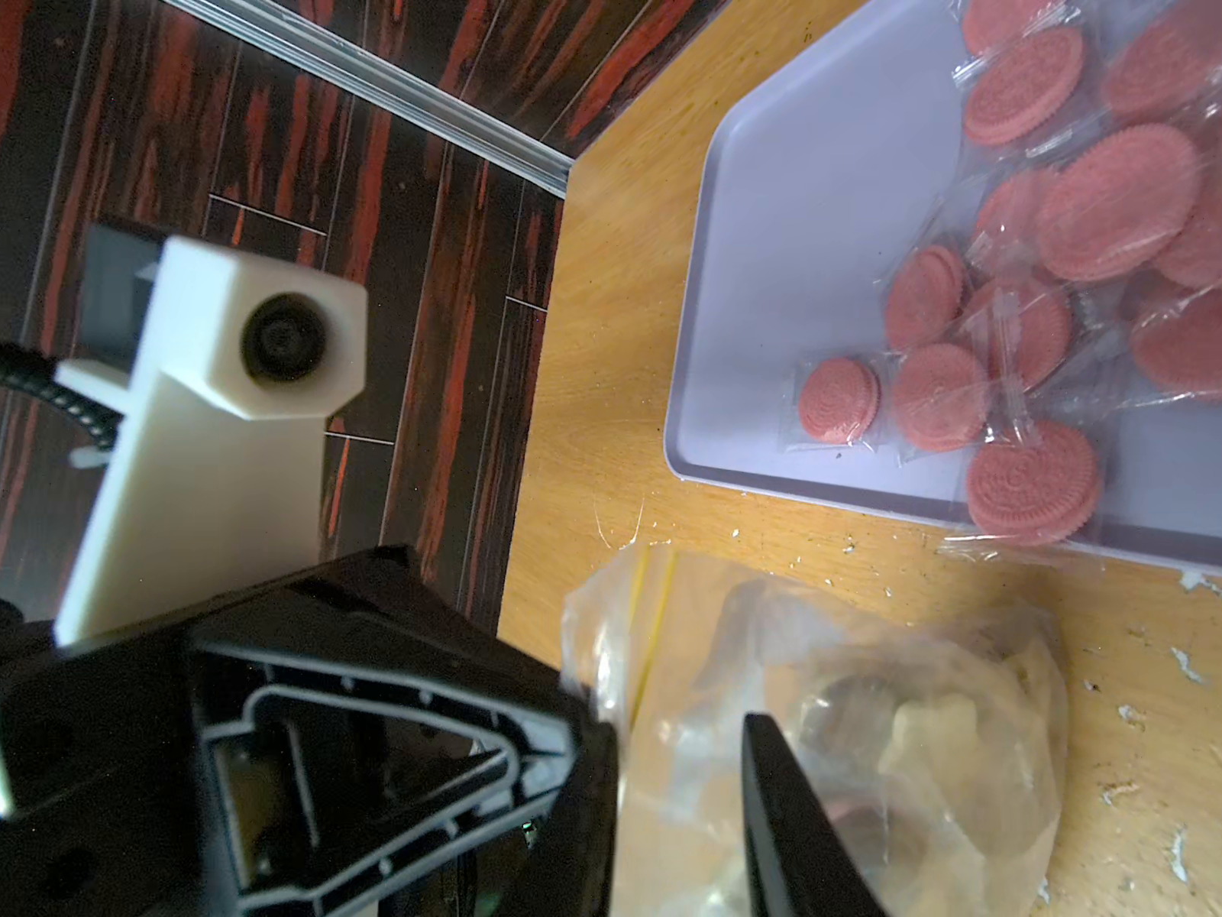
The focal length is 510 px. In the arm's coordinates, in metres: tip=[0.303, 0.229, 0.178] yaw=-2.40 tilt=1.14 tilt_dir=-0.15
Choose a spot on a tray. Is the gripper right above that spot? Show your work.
Tray: at (829, 166)
Going straight down, the gripper lands at: (671, 747)
Error right in the image ≈ -0.057 m (measured in the arm's xy plane; from this camera angle, the point appears right of the landing spot)
Error up in the image ≈ 0.274 m
Image right, in the arm's axes = (cos(yaw), sin(yaw)) = (cos(-2.40), sin(-2.40)) = (-0.737, -0.675)
Image up, in the arm's axes = (-sin(yaw), cos(yaw)) = (0.675, -0.737)
Move = error right * image right + error up * image up = -0.057 * (-0.737, -0.675) + 0.274 * (0.675, -0.737) = (0.227, -0.163) m
Target = tip + move = (0.303, 0.229) + (0.227, -0.163) = (0.530, 0.066) m
Length of the move = sqrt(0.227^2 + (-0.163)^2) = 0.279 m
Lined up (within 0.02 m)? 0.279 >= 0.02, so no
